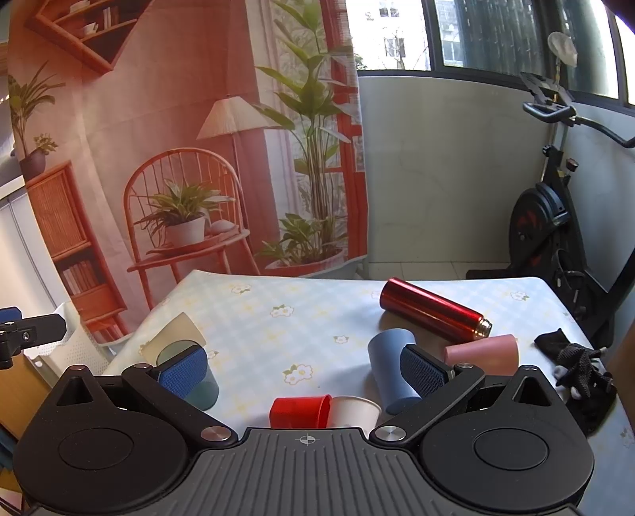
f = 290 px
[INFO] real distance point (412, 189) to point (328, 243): 54 centimeters
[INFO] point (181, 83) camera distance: 70 centimeters
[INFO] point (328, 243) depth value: 118 centimeters
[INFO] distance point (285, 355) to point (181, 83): 82 centimeters
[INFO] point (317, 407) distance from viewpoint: 31 centimeters
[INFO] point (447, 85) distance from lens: 101 centimeters
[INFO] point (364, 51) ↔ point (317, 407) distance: 151 centimeters
